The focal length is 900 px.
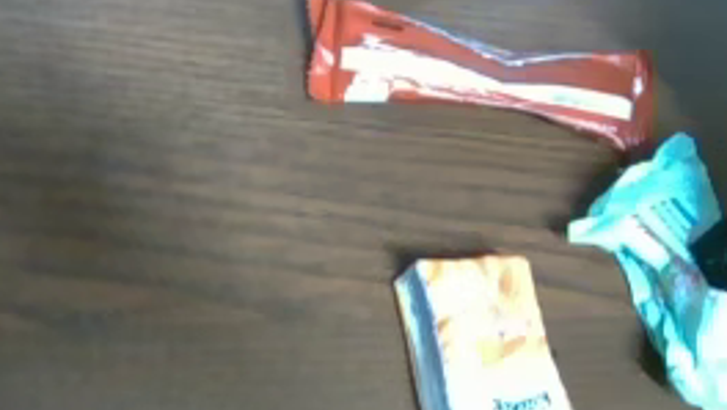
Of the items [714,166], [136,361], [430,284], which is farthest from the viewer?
[714,166]

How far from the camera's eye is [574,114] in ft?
1.419

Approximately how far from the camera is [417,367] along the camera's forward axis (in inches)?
14.02

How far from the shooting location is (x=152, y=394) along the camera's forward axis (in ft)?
1.044

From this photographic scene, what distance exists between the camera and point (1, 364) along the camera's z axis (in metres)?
0.304

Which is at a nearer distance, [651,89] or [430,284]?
[430,284]

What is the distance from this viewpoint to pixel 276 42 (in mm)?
410

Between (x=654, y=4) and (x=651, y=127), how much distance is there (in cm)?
9.3

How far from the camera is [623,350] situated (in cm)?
40.3

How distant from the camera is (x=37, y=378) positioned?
1.005 ft

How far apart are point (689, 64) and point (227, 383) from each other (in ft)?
1.036

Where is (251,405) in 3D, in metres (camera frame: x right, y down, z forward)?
(-0.042, 0.076, 0.330)

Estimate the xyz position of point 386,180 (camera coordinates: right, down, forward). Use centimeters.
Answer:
(0.9, -1.0, 39.8)

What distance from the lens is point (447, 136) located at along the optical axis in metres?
0.421

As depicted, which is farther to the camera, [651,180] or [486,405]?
[651,180]

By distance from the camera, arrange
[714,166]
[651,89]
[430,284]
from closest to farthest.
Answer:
1. [430,284]
2. [651,89]
3. [714,166]

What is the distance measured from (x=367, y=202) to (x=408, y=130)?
45 mm

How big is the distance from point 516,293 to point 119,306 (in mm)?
154

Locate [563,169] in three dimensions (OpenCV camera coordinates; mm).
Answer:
(94, -16, 437)

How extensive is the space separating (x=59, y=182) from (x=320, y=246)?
0.108 m

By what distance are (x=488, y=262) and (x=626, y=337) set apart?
87 mm

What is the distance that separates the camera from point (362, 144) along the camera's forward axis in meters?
0.402

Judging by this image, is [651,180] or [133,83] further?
[651,180]
